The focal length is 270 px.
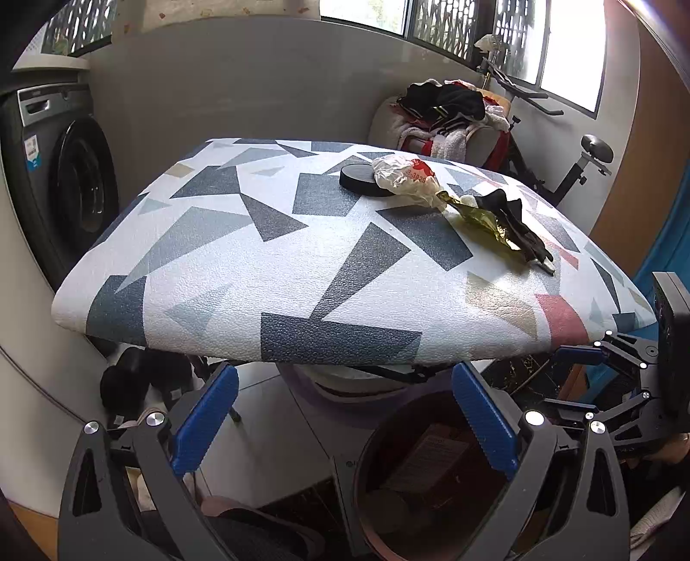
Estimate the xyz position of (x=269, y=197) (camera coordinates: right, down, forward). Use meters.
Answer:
(-0.097, -0.117, 0.325)

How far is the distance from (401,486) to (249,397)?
0.426 metres

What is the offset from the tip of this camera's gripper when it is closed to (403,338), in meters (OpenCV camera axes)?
(0.044, 0.003, 0.058)

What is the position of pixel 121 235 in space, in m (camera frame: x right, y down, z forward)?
(-0.275, -0.064, 0.240)

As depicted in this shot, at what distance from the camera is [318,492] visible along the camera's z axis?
45.0 centimetres

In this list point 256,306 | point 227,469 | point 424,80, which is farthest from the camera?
point 424,80

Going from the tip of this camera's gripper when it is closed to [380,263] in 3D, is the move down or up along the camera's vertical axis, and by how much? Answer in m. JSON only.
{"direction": "up", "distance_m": 0.057}

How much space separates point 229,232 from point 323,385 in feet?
1.036

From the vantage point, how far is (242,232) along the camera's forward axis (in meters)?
0.261

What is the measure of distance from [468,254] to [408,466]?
1.092 ft

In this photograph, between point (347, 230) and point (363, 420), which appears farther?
point (363, 420)

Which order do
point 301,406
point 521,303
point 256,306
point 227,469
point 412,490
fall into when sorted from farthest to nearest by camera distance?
point 301,406 > point 227,469 > point 412,490 > point 521,303 > point 256,306

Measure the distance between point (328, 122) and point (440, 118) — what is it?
53.5 centimetres

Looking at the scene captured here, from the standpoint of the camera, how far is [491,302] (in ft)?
0.733

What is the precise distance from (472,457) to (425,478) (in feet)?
0.272

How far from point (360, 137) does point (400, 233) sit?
3.991ft

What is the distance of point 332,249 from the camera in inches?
10.00

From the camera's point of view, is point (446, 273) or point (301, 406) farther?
point (301, 406)

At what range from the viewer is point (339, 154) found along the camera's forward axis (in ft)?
1.677

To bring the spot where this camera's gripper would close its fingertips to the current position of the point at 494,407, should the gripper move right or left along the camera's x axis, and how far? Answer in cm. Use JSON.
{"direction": "right", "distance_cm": 5.4}

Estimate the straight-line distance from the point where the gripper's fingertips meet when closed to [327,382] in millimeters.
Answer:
345

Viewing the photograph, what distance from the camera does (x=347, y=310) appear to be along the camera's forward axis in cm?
20.0

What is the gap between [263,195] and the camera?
33.0 centimetres

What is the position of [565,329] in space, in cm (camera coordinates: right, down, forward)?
(24.1, 4.6, 21.1)

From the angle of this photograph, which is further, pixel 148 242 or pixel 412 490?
pixel 412 490

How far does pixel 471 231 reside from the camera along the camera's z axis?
322mm

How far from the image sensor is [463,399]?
96 mm
